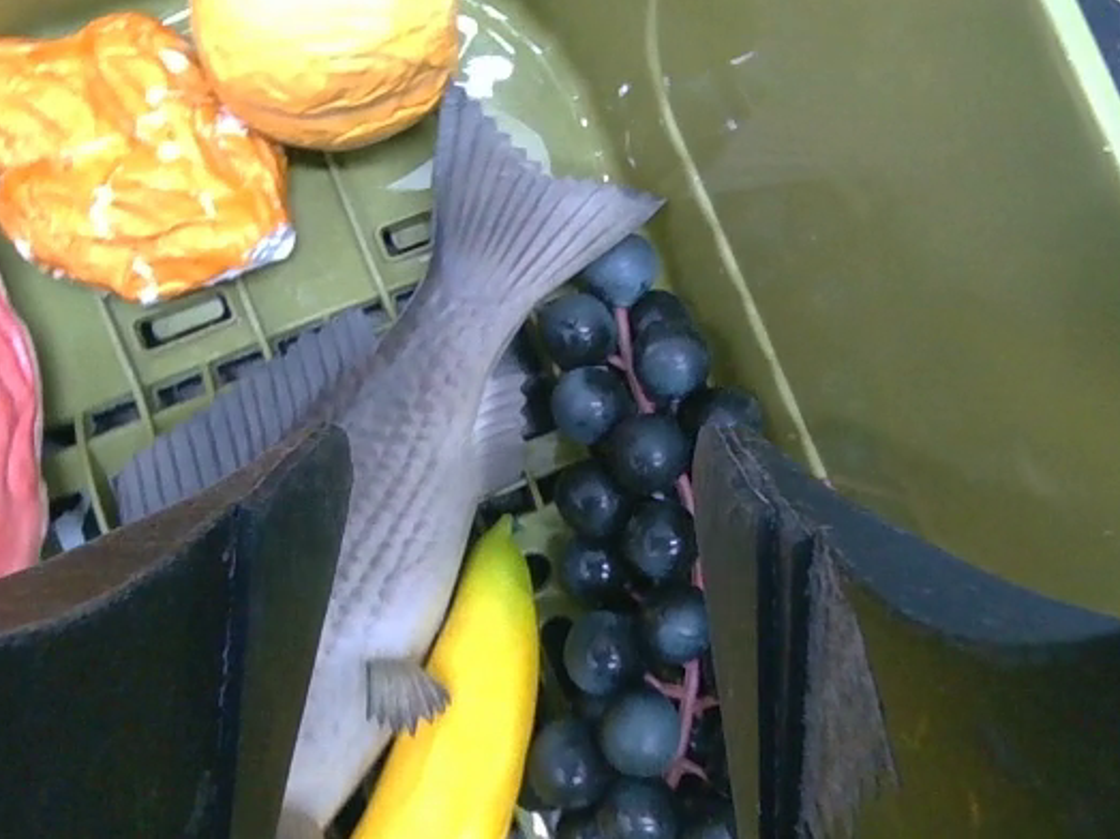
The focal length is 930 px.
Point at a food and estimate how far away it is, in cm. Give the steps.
Pixel: (138, 206)
Opposite edges: (35, 39), (209, 283)
Span in the image = √((209 - 35)² + (283 - 39)²) = 300 px
True span ≈ 7.0 cm
Distance from the camera = focal length × true span / span in the image = 930 × 7.0 / 300 = 21.7 cm
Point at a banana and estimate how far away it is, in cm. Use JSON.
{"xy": [446, 790], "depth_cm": 19.2}
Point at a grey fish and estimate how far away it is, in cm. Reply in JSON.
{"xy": [420, 401], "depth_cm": 19.8}
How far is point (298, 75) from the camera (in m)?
0.190
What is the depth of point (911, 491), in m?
0.179
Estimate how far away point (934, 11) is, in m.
0.125
